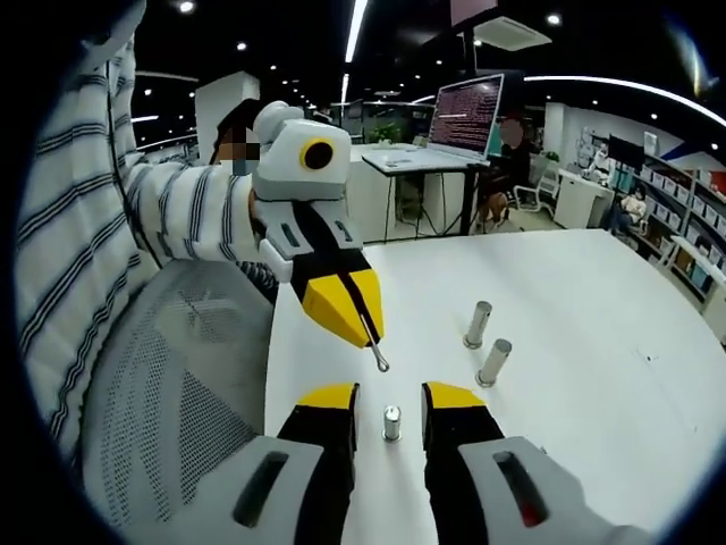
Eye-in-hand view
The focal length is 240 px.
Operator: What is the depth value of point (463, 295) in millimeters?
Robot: about 374 millimeters
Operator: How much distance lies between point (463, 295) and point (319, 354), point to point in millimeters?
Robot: about 240 millimeters
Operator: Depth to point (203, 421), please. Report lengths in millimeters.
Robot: about 166 millimeters
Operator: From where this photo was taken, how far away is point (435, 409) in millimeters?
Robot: about 83 millimeters
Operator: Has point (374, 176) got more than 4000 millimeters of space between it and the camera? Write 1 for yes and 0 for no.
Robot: 0
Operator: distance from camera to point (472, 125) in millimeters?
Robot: about 487 millimeters
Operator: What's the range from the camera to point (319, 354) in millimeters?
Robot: about 287 millimeters
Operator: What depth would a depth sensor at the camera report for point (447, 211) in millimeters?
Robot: about 2037 millimeters
